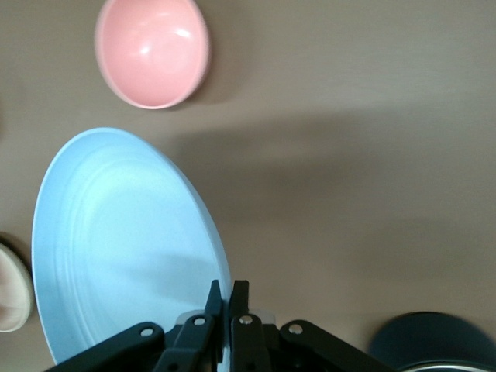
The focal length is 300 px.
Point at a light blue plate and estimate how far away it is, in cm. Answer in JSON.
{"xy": [128, 251], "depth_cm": 21.2}
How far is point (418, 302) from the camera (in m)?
0.372
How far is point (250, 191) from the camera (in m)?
0.400
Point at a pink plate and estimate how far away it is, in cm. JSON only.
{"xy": [152, 46], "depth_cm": 37.3}
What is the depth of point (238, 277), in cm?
43.4
